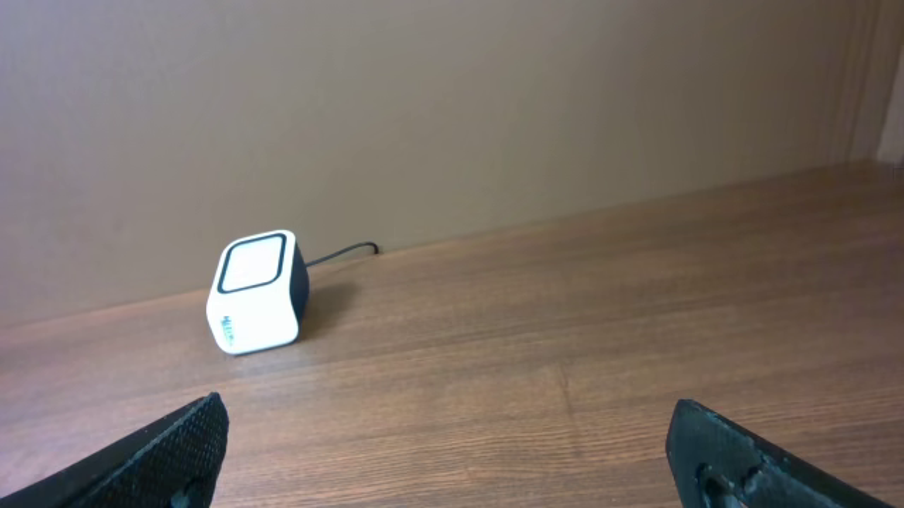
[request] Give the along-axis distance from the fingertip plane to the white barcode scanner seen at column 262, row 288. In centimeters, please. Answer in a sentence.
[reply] The gripper's remaining advance to be level with the white barcode scanner seen at column 262, row 288 is 33.4 cm.
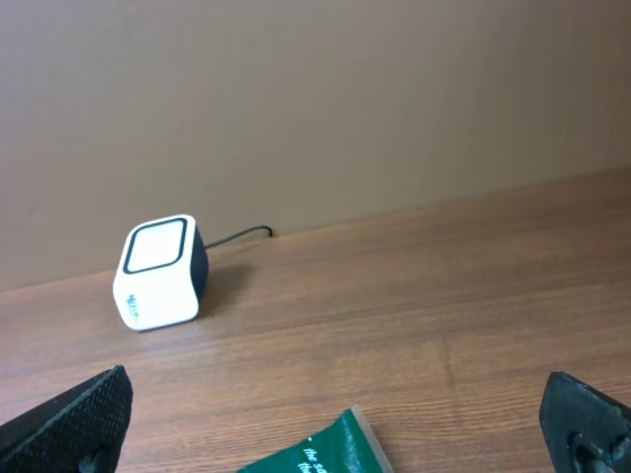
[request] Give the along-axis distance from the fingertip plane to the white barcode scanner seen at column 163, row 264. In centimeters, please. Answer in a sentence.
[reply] The gripper's remaining advance to be level with the white barcode scanner seen at column 163, row 264 is 34.2 cm.
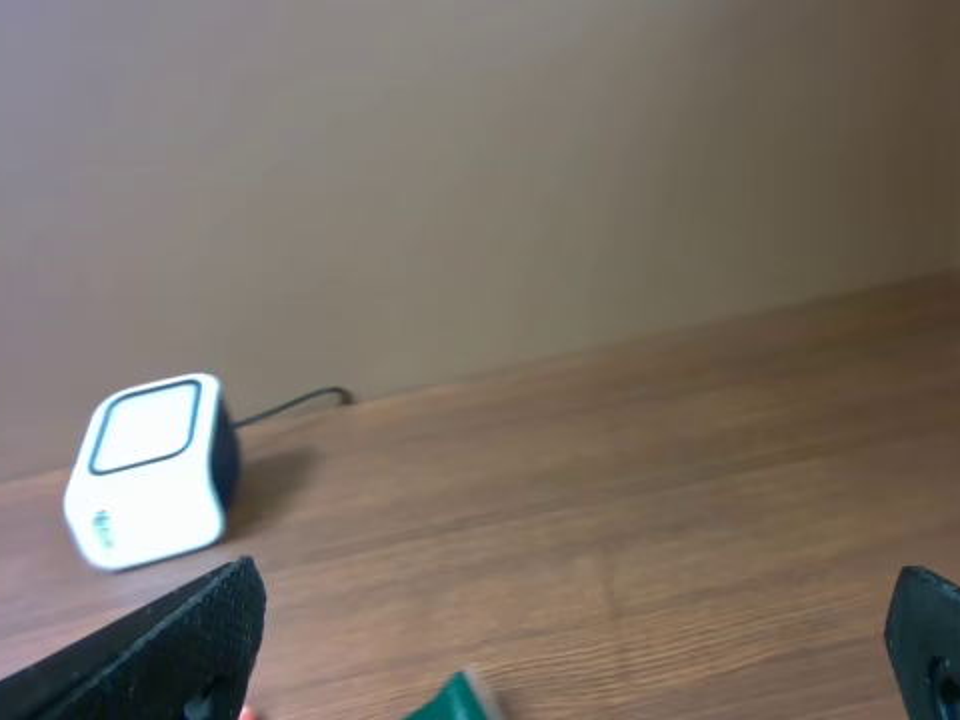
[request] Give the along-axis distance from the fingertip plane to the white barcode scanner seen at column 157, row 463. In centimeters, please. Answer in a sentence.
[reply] The gripper's remaining advance to be level with the white barcode scanner seen at column 157, row 463 is 29.1 cm.
